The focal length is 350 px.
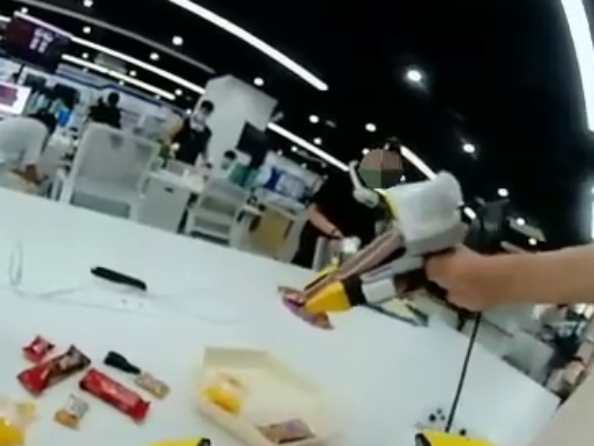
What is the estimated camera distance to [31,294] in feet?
1.349

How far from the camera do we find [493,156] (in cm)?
432.1

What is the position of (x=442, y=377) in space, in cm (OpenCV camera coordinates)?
(40.9, 42.3, 84.3)

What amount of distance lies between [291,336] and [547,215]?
18.181ft

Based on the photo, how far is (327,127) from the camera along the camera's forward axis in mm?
5377

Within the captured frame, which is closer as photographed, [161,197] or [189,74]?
[161,197]

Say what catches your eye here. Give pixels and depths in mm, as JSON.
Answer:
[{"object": "container", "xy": [260, 400], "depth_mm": 425}]

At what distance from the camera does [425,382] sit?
0.767 meters

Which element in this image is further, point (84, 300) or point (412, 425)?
point (412, 425)

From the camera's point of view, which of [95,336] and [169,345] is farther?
[169,345]

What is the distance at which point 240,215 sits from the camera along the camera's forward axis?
3.425 meters

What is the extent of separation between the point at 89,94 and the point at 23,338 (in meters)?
6.069

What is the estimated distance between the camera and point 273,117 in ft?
18.151

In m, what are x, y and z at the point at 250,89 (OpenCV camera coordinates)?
(-0.745, -2.156, 5.268)

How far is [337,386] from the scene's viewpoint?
0.574 m

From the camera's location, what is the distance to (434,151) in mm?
5058

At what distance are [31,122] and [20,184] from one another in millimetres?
382

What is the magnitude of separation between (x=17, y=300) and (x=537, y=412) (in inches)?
55.24
